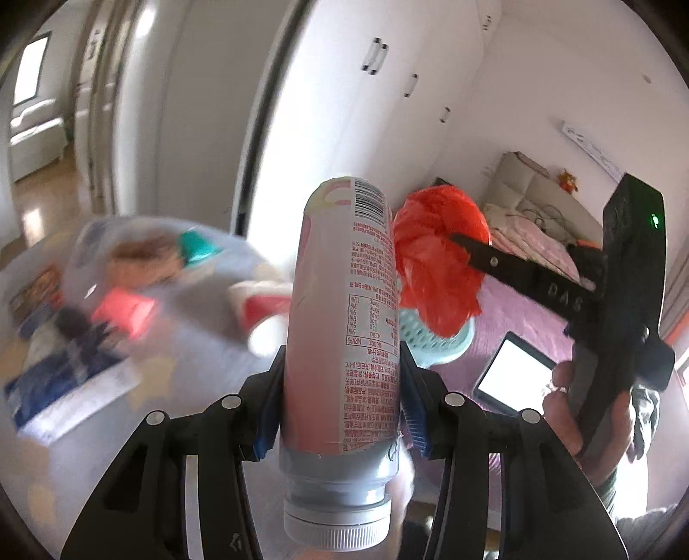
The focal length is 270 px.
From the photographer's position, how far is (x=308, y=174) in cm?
75.7

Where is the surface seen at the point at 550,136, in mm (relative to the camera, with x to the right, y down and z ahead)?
(1702, -1224, 1433)

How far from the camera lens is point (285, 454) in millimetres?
76

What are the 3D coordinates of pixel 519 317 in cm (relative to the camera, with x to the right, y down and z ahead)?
(69.3, 13.1, 88.0)

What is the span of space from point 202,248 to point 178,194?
705 mm

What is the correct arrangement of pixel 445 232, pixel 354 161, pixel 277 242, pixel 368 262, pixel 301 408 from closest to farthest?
pixel 301 408 < pixel 368 262 < pixel 445 232 < pixel 277 242 < pixel 354 161

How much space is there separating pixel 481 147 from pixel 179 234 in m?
2.336

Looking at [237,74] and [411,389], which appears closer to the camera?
[411,389]

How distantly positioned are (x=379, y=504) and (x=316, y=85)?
2.348ft

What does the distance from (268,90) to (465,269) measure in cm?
55.3

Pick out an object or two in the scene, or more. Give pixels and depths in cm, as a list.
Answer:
- pink bottle (345,318): 9.1 cm

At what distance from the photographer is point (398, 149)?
1260mm

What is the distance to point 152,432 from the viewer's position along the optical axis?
53 millimetres

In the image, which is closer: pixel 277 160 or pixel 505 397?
pixel 505 397

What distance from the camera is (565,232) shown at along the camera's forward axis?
5.051ft

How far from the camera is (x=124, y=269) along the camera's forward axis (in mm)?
189

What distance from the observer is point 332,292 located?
9.6 centimetres

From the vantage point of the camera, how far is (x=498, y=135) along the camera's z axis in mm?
1690
